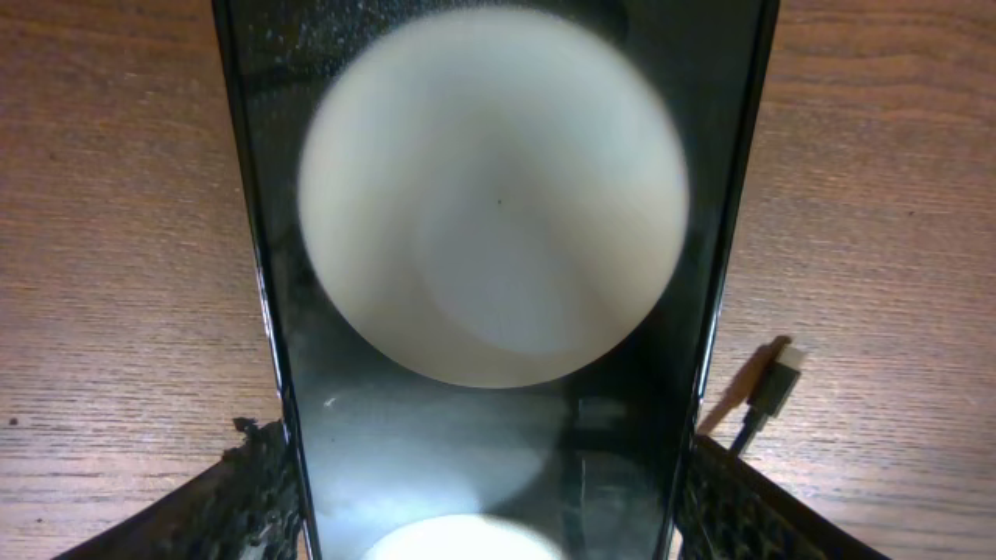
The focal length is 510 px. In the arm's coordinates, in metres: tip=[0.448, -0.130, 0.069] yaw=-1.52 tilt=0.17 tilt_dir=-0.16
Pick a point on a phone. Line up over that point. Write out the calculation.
Phone: pixel (545, 461)
Where the gripper would land: (493, 459)
Error right in the image ≈ 0.009 m
Error up in the image ≈ 0.006 m
Image right, in the arm's axes = (cos(yaw), sin(yaw)) = (cos(-1.52), sin(-1.52)) = (0.051, -0.999)
Image up, in the arm's axes = (-sin(yaw), cos(yaw)) = (0.999, 0.051)
Move = error right × image right + error up × image up = 0.009 × (0.051, -0.999) + 0.006 × (0.999, 0.051) = (0.006, -0.009) m
Goal = tip + move = (0.448, -0.130) + (0.006, -0.009) = (0.454, -0.139) m
Distance to move = √(0.006² + (-0.009)²) = 0.011 m
Lined up before moving (within 0.02 m)? 0.011 < 0.02, so yes
